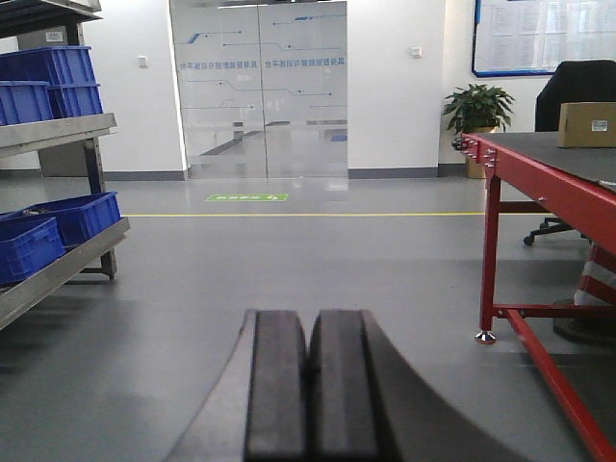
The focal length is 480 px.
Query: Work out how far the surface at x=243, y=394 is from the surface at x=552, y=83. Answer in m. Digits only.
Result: 3.32
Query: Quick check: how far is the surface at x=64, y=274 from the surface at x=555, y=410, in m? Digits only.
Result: 1.81
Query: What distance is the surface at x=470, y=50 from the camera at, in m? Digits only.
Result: 4.82
